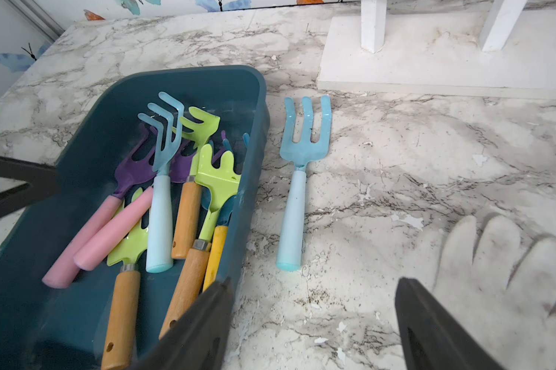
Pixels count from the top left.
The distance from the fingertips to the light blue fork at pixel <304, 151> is 23 cm.
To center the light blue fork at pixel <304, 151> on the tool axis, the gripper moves 1 cm to the left and 5 cm down.
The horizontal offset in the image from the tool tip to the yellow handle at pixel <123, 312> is 18 cm to the left.
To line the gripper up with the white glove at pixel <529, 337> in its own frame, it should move 18 cm to the right and 12 cm down.
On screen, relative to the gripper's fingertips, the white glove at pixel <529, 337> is lower.
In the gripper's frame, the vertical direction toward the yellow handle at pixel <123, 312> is down.
